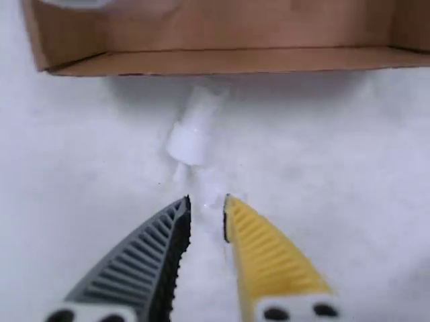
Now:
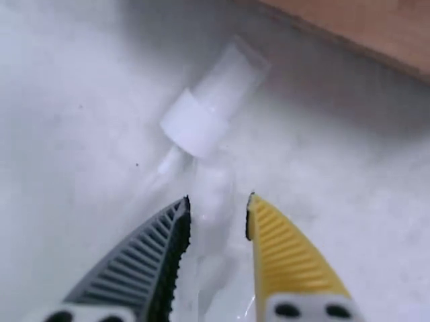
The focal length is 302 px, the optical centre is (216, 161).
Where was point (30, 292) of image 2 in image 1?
hidden
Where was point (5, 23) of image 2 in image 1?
[48, 124]
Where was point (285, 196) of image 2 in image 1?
[279, 169]
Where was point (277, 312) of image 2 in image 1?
on the gripper
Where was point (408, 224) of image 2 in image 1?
[378, 156]
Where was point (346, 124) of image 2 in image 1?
[299, 103]
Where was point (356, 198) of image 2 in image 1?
[330, 152]
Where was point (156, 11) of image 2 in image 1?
[141, 80]
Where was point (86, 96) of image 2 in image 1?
[117, 151]
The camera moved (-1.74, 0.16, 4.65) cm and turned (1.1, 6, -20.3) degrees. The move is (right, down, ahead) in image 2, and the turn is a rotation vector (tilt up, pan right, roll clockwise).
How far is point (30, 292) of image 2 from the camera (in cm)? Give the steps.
In image 1: hidden, so can't triangulate
Depth by eye ~ 17.3 cm
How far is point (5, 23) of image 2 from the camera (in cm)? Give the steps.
In image 1: (48, 124)
Lens distortion: small
Without the rotation = (48, 124) rotated by (-1.1, -6, 20.3) degrees = (30, 63)
Disparity in y = 63 - 23 = 40 px
Pixels from centre = 63 - 161 = -98 px
Depth = (focal length * move down - pixels from centre * move ahead) / disparity = (302 * 0.16 - (-98) * 4.65) / 40 = (48.32 - (-455.7)) / 40 = 504.02 / 40 = 12.6 cm
